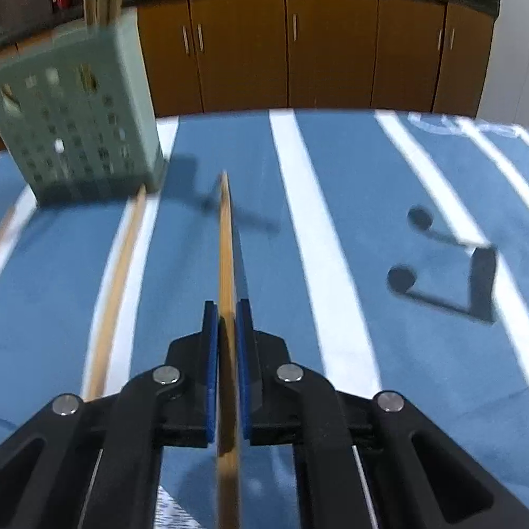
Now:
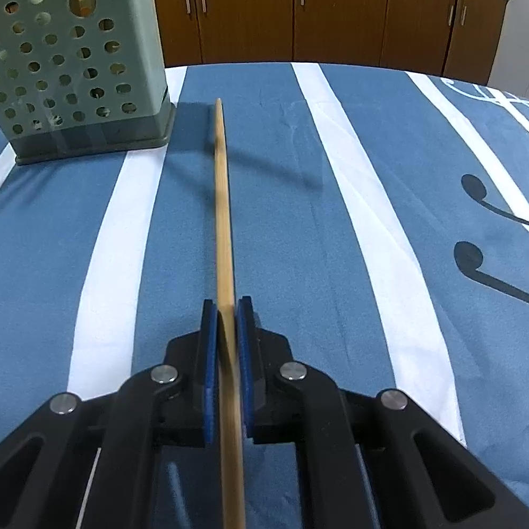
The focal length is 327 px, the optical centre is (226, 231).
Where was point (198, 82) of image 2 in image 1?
[188, 133]
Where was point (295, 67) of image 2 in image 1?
[271, 116]
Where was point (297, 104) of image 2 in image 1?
[268, 153]
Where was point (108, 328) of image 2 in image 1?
[113, 334]
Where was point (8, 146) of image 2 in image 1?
[27, 188]
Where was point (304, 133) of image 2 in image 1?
[271, 179]
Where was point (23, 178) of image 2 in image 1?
[43, 218]
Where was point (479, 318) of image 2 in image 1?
[407, 328]
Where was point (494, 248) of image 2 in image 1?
[430, 270]
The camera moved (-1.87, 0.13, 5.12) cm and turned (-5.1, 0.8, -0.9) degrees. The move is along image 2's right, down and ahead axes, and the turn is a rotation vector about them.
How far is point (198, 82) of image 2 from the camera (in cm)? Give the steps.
Same point in image 1: (188, 133)
Lens distortion: too large to triangulate
Depth ~ 27.1 cm
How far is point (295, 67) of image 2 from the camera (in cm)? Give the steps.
Same point in image 1: (271, 116)
Lens distortion: too large to triangulate
Depth ~ 28.6 cm
